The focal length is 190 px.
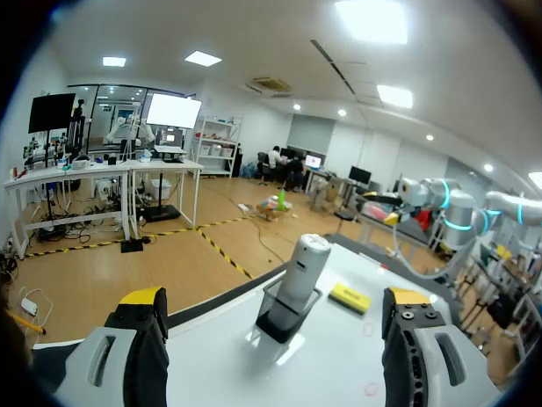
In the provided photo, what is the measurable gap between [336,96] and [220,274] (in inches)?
157.51

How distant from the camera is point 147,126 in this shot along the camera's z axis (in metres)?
2.149

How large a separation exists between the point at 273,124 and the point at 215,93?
82.75 inches

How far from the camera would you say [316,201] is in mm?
3799

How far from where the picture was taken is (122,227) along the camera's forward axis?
1589mm

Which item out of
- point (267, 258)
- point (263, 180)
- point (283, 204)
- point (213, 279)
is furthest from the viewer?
point (263, 180)

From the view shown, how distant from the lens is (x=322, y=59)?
81.55 inches

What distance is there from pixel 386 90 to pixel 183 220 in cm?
366.8

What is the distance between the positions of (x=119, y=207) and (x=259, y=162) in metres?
4.056

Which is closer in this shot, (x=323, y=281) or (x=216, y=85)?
(x=323, y=281)

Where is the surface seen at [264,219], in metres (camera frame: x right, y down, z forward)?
(-0.094, 0.241, 2.828)

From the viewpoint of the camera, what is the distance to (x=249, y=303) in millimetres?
342

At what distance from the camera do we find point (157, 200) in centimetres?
247.4

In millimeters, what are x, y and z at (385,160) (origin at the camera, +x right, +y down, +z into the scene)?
(2891, -1128, 4015)

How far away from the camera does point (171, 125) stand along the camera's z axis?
175.7 cm

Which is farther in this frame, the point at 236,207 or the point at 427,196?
the point at 236,207

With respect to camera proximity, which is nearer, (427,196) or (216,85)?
(427,196)

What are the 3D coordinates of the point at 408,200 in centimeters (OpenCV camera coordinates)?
(40.3, -1.2, 44.2)

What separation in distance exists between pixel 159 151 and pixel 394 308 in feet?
6.764

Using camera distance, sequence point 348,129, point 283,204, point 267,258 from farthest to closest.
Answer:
point 348,129
point 283,204
point 267,258

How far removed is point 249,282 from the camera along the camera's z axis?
0.420 m

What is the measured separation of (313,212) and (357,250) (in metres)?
3.062

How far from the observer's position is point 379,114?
3.254 metres
